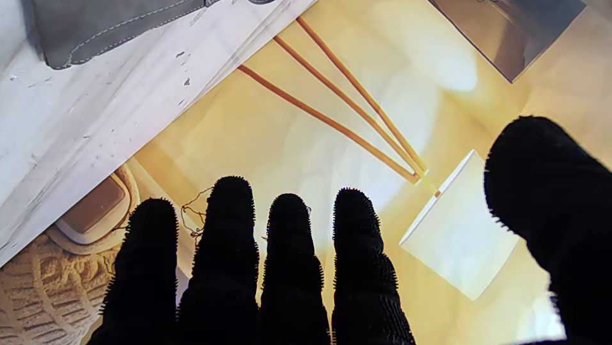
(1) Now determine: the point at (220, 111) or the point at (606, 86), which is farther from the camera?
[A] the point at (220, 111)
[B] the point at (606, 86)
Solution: [B] the point at (606, 86)
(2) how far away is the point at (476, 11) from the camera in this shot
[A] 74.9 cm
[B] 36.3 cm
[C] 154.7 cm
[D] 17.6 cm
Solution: [A] 74.9 cm
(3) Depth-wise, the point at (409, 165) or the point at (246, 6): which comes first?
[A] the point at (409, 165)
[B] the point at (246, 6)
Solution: [B] the point at (246, 6)
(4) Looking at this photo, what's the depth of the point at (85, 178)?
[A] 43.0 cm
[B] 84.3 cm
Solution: [A] 43.0 cm
